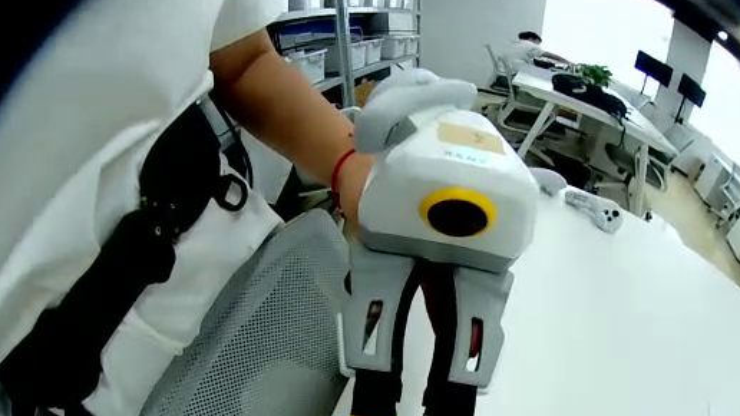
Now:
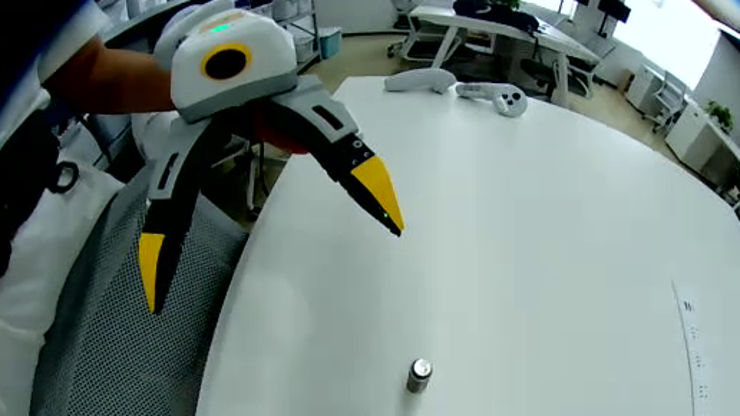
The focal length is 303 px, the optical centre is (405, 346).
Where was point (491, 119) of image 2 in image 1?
[591, 231]
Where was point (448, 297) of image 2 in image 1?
[544, 398]
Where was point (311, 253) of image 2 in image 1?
hidden
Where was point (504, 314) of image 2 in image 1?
out of view
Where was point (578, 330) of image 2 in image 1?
out of view
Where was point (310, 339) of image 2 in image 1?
hidden
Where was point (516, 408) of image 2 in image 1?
out of view
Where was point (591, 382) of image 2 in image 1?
out of view
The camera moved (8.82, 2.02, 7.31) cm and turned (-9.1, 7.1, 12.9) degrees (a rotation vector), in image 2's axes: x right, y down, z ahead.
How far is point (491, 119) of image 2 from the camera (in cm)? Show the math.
Same point in image 1: (591, 231)
Lens distortion: too large to triangulate
Depth by eye ≈ 39.4 cm
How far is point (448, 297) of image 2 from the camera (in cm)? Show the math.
Same point in image 1: (544, 398)
Lens distortion: too large to triangulate
Depth by eye ≈ 28.0 cm
